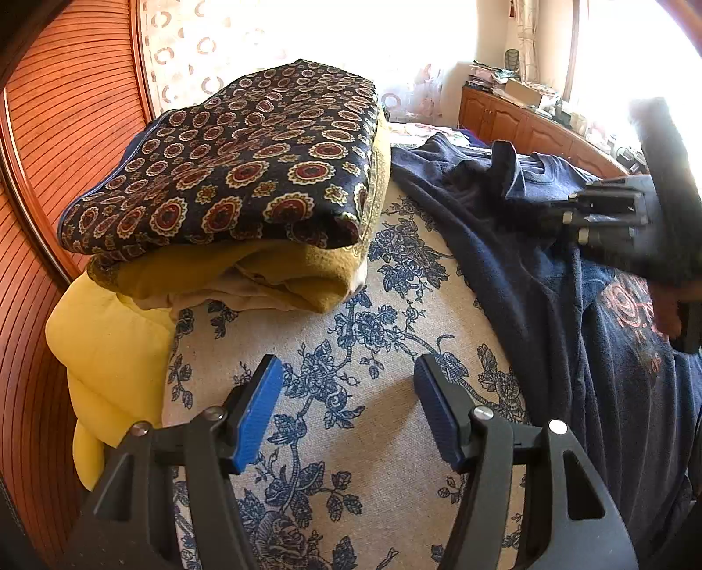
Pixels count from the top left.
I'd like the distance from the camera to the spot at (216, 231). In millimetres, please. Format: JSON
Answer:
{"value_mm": 86}
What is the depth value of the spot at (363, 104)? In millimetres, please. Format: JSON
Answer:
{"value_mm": 161}
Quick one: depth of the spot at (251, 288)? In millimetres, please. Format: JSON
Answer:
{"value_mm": 122}
